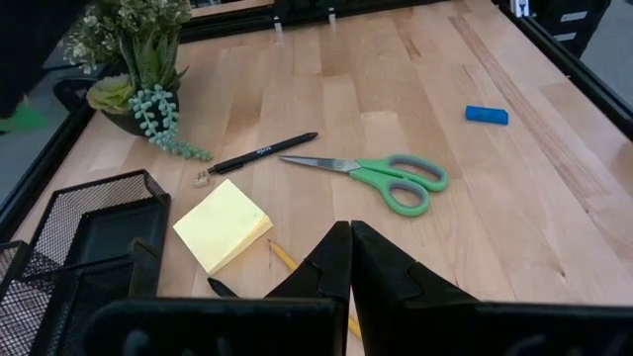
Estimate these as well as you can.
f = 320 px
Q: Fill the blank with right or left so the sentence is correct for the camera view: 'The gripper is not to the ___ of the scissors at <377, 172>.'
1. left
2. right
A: 2.
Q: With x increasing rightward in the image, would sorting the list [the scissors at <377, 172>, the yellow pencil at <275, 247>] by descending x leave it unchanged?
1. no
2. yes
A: 2.
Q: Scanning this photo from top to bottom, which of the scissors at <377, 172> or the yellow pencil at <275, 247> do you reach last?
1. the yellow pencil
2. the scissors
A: 1.
